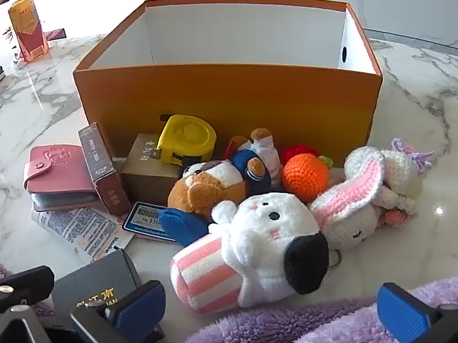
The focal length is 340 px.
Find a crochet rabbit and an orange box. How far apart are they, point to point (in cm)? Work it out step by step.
Crochet rabbit: pixel (345, 214), depth ≈ 25.4 cm
Orange box: pixel (290, 65), depth ≈ 27.2 cm
Offset across the image ≈ 13.0 cm
Depth offset = 27.2 - 25.4 = 1.8 cm
Total distance = √(offset across the image² + depth offset²) = √(13.0² + 1.8²) = 13.1 cm
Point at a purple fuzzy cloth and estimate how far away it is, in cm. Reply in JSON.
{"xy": [345, 340], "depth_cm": 17.4}
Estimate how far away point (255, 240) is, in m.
0.218
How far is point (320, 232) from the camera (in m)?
0.234
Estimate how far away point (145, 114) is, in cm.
31.8
